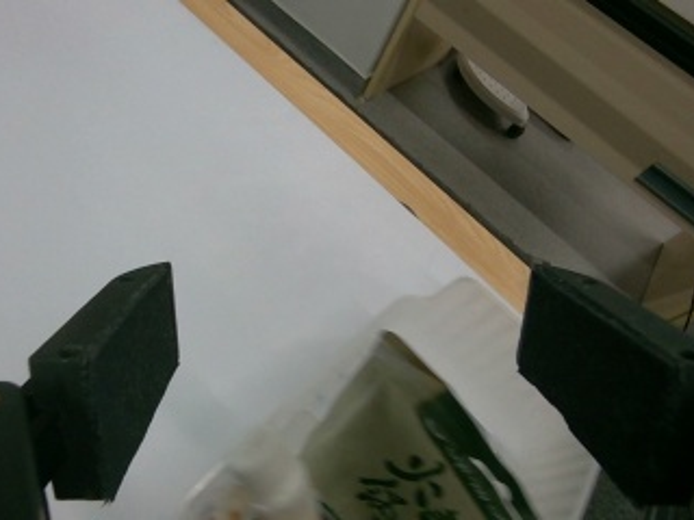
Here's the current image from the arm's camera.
What is the distance between the camera and the spot at (627, 369)? Tell me briefly.
Answer:
Approximately 7.8 cm.
Let me check the distance from the spot at (159, 126) to the spot at (627, 369). Tell me briefly.
Answer:
Around 41.0 cm.
the spot at (625, 55) further than 200 cm from cam
Yes or no?
Answer:
No
closer to camera: the spot at (79, 362) or the spot at (159, 126)? Tell me briefly.
Answer:
The spot at (79, 362) is the nearer one.
How far back from the lens is the spot at (612, 347)? Tell me briefly.
Answer:
I'd say 8.0 cm.
